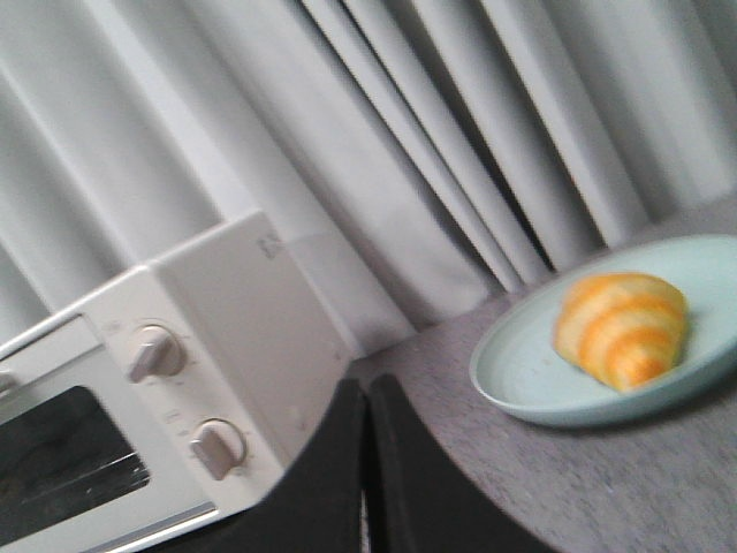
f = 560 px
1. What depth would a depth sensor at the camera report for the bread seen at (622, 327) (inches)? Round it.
13 inches.
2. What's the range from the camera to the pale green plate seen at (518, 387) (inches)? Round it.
16 inches.
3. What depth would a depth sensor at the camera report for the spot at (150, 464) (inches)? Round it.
16 inches.
